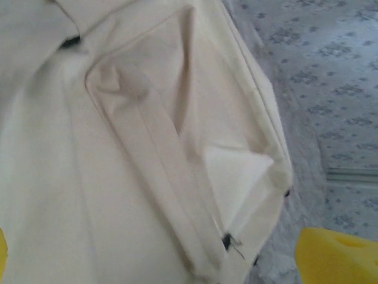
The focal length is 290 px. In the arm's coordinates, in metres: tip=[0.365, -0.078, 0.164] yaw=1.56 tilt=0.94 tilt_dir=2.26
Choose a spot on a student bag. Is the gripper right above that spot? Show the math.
Student bag: at (91, 149)
Going straight down, the gripper lands at: (16, 207)
Offset right in the picture ≈ 0.059 m
Offset up in the picture ≈ 0.037 m
Picture right, in the arm's axes = (cos(yaw), sin(yaw)) = (cos(1.56), sin(1.56)) = (0.011, 1.000)
Picture up, in the arm's axes = (-sin(yaw), cos(yaw)) = (-1.000, 0.011)
Move = offset right · picture right + offset up · picture up = 0.059 · (0.011, 1.000) + 0.037 · (-1.000, 0.011) = (-0.036, 0.059) m
Goal = tip + move = (0.365, -0.078) + (-0.036, 0.059) = (0.329, -0.019) m
Length of the move = √((-0.036)² + 0.059²) = 0.069 m
Lined up (within 0.02 m)? 0.069 ≥ 0.02, so no
